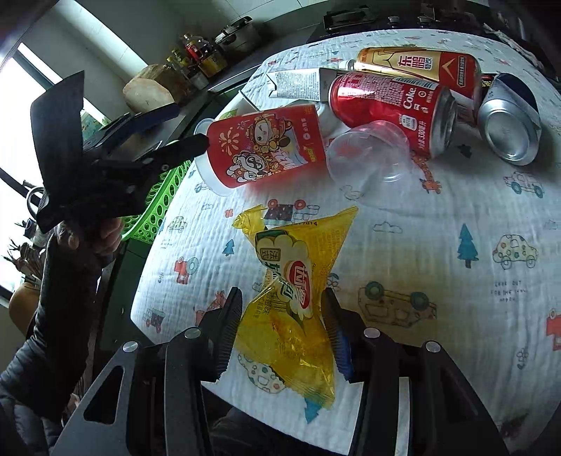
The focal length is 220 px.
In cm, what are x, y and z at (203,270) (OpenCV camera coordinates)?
(-8.2, 3.4, 21.9)

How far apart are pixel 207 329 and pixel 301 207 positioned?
13.7 cm

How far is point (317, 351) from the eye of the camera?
4.28 inches

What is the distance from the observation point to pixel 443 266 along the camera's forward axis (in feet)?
0.374

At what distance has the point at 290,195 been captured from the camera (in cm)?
20.5

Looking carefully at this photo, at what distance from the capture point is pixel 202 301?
0.202 metres

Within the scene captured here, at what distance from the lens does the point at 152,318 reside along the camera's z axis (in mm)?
232

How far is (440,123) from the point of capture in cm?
10.2

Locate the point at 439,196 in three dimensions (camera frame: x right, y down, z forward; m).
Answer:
(0.124, -0.033, 0.132)

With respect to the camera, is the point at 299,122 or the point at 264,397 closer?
the point at 264,397

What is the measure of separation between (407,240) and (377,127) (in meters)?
0.083

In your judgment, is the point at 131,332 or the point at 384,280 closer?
the point at 384,280

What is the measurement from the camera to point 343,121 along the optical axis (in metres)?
0.179

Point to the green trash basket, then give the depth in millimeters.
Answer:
(158,207), 361 millimeters

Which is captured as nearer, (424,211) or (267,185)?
(424,211)

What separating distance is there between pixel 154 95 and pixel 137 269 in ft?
2.474

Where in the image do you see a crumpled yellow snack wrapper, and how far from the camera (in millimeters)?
[291, 281], 110 millimeters

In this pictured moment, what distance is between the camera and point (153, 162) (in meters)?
0.119

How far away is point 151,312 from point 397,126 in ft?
1.106
